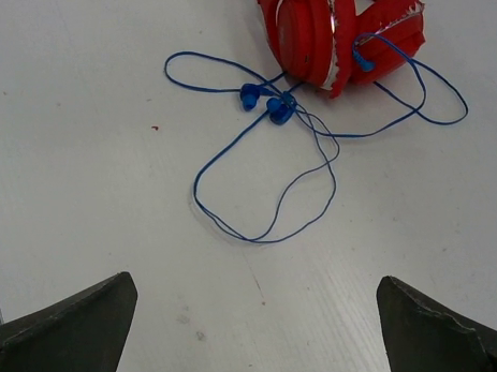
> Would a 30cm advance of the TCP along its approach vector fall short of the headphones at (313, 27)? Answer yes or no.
No.
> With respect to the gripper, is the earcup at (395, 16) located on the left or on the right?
Hmm, right.
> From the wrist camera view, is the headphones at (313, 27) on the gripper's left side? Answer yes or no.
No.
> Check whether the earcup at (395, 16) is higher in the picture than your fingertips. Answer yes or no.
Yes.
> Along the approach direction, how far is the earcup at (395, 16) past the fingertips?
Approx. 249mm.
